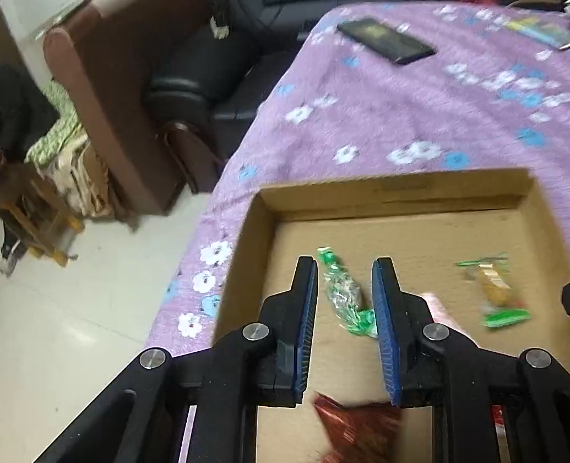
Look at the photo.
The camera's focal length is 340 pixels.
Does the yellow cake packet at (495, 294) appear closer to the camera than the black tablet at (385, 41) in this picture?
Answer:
Yes.
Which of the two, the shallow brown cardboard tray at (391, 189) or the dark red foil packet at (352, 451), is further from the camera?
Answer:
shallow brown cardboard tray
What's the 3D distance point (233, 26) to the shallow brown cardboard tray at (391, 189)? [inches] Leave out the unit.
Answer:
55.3
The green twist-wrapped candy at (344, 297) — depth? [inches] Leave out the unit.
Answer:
7.8
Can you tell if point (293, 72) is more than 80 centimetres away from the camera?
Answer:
No.
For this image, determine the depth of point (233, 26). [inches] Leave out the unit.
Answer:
50.7
